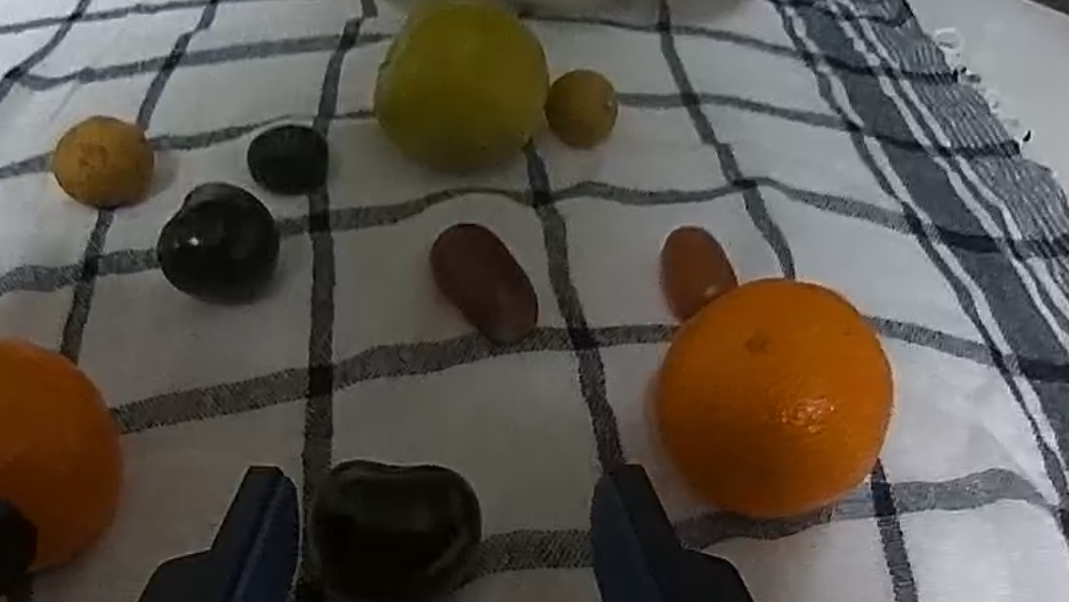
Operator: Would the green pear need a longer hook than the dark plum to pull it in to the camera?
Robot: Yes
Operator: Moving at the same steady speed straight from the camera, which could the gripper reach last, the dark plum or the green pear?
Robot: The green pear
